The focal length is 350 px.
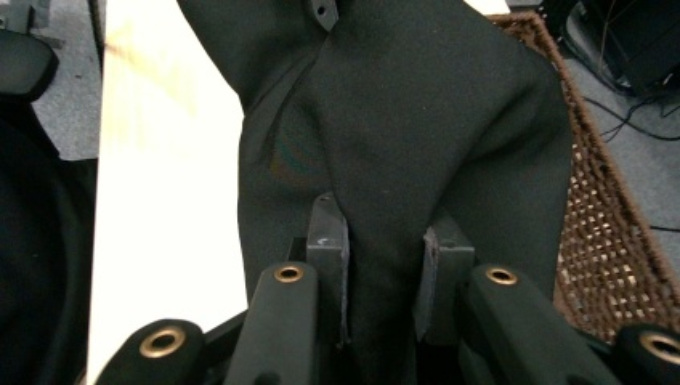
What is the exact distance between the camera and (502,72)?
7.9cm

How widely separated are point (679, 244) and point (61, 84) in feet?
7.00

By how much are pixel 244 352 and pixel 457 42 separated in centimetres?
7.5

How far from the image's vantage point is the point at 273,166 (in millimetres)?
116

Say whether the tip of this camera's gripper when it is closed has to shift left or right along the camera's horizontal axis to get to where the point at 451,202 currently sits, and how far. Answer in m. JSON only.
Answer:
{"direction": "right", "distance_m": 0.023}

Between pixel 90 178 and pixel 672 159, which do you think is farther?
pixel 672 159

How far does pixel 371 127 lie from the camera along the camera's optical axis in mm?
83

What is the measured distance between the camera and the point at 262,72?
15.8cm

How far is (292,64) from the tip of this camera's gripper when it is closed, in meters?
0.08

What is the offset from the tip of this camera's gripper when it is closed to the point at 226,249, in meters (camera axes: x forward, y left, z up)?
(0.254, 0.127, -0.054)

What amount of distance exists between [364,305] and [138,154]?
0.39 m

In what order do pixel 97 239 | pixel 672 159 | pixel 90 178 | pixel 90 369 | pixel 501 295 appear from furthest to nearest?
pixel 672 159, pixel 90 178, pixel 97 239, pixel 90 369, pixel 501 295

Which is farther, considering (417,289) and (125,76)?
(125,76)

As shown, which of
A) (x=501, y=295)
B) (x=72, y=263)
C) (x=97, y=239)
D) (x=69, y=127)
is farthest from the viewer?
(x=69, y=127)

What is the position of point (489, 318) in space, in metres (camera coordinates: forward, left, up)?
(0.059, -0.026, -0.022)

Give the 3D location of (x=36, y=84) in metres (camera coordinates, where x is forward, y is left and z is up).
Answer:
(0.405, 0.355, 0.126)

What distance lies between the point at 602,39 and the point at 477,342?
1.90 m

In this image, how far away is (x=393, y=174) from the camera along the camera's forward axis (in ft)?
0.27

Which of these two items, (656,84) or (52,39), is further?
(656,84)

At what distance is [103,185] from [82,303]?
0.451ft

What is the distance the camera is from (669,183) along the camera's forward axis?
4.253 feet

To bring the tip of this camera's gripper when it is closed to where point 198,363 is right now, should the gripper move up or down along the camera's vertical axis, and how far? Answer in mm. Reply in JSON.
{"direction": "down", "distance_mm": 20}

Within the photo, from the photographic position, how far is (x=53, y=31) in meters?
1.19

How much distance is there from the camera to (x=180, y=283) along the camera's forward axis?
34.8 centimetres

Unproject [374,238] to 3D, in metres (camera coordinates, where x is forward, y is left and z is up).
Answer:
(0.081, -0.008, -0.011)

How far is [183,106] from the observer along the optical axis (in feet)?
1.39

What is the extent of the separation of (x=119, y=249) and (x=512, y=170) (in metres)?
0.38
